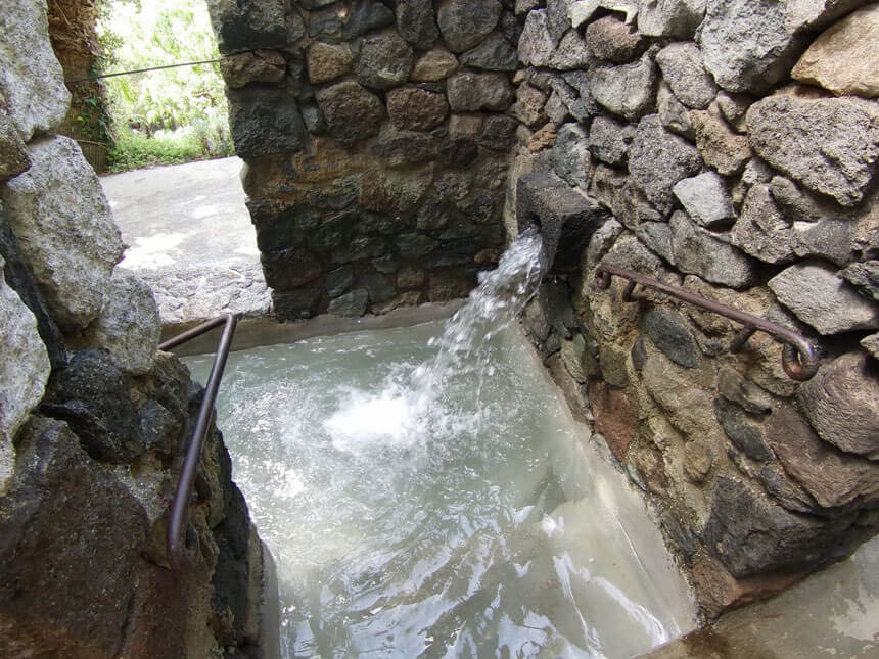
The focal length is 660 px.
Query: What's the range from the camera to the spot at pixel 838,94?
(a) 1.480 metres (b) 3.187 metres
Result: a
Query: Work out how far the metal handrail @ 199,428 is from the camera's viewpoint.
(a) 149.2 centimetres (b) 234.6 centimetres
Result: a
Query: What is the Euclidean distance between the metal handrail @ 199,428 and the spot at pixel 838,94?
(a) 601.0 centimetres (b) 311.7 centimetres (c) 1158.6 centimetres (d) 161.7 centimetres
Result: d
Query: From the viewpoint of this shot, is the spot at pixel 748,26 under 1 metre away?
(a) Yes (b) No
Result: b
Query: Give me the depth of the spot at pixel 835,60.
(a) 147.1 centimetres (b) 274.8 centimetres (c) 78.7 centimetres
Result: a
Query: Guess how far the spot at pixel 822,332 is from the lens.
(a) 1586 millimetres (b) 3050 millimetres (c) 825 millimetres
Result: a
